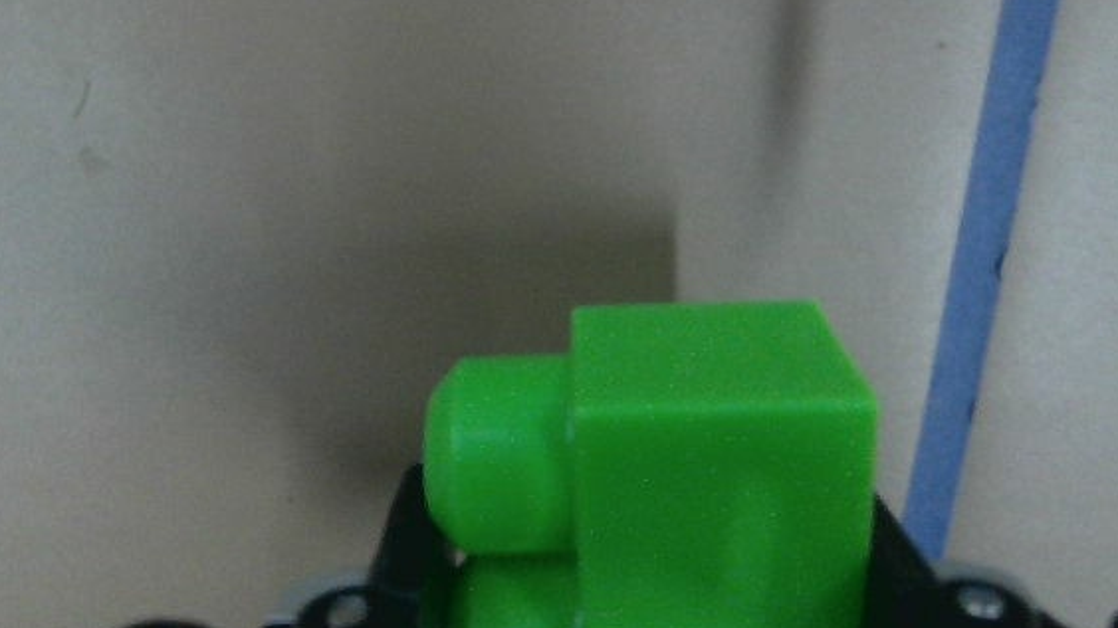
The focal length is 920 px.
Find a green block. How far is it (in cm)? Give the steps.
Location: (653, 490)
Endpoints: (427, 478), (871, 478)
Apparent span = 871 - 427 = 444 px
Real span ≈ 5.9 cm
Distance = focal length * real span / apparent span = 920 * 5.9 / 444 = 12.2 cm
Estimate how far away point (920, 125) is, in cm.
16.9
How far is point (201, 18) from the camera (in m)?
0.16
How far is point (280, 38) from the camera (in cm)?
15.8
